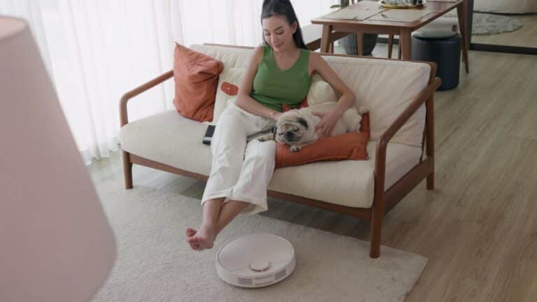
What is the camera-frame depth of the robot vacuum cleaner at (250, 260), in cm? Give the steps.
Edge pixels: (215, 261), (295, 261)
Actual size across the view ~ 32.8 cm
Size in the image = 295 - 215 = 80 px
Focal length ~ 620 px
Distance from the camera = focal length * actual size / size in the image = 620 * 32.8 / 80 = 254.2 cm
